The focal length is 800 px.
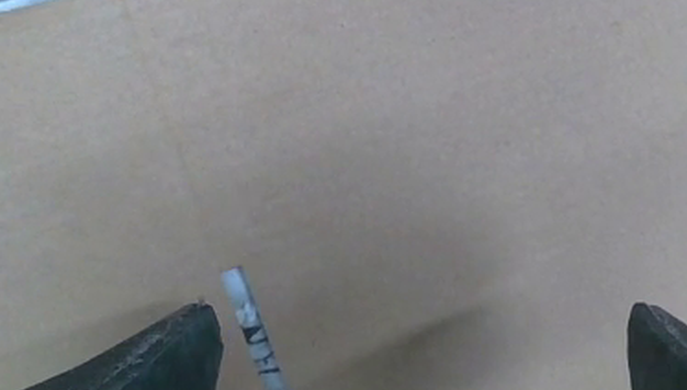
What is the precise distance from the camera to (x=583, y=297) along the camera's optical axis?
184 millimetres

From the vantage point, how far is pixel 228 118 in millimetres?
169

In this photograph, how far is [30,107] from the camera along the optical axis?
164 millimetres

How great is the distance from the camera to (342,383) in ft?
0.581

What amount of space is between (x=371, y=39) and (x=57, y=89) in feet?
0.206

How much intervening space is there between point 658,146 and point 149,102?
11.5 centimetres

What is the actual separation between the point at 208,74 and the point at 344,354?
6.6 cm

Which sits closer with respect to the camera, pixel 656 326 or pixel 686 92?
pixel 656 326

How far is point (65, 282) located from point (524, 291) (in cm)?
9.8

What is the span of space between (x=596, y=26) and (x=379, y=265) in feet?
0.243

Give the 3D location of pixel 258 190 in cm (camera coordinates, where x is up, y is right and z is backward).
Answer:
(0.1, -1.7, -17.1)

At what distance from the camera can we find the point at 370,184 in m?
0.174

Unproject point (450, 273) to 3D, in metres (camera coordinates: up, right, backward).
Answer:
(-0.018, 0.025, -0.179)

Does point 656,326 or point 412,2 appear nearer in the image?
point 656,326

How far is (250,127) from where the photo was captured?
17.0 centimetres

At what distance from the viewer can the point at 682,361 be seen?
0.108 metres

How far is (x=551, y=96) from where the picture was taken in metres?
0.179

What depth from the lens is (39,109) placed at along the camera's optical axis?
0.537 feet

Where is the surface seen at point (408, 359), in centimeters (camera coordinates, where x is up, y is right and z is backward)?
(-3.7, 1.5, -17.9)

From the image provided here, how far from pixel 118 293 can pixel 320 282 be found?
41 millimetres

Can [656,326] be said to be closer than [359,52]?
Yes
